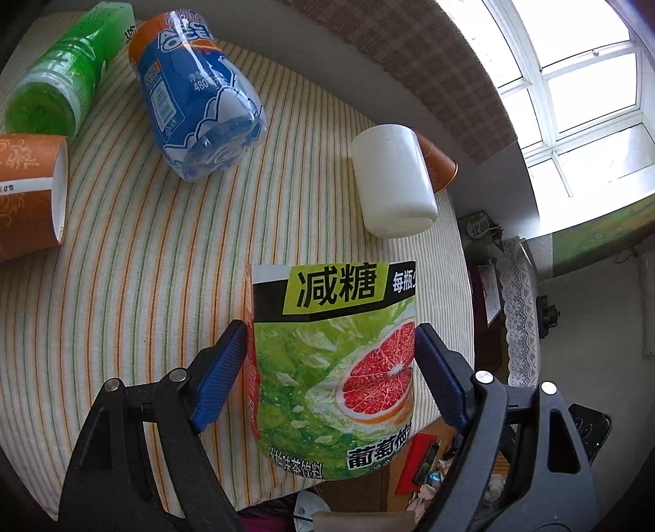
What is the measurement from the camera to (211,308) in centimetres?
13.3

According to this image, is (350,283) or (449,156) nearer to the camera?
(350,283)

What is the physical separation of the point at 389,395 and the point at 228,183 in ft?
0.52

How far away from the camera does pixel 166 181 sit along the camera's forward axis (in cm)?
12.9

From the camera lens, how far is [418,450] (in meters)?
0.55

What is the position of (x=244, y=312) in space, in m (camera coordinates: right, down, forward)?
(-0.051, 0.032, 0.146)

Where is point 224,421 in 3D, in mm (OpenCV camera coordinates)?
(-61, 95, 116)

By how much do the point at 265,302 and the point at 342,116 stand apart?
273mm

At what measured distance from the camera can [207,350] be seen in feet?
0.28

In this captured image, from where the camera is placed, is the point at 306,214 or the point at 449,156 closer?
the point at 306,214

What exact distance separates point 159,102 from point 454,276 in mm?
422

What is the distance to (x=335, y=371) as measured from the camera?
83 millimetres

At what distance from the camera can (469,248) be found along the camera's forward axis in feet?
2.39

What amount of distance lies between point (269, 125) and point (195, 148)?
11.7 cm

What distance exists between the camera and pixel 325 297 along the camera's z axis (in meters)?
0.09

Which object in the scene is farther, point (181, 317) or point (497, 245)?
point (497, 245)

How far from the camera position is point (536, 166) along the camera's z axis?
1.38 m

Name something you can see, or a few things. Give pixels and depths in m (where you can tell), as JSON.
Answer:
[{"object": "green tea bottle", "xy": [333, 368], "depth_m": 0.083}, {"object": "white cup", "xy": [392, 182], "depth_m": 0.201}, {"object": "copper cup", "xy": [441, 165], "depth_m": 0.302}, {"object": "orange paper cup", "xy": [29, 197]}]
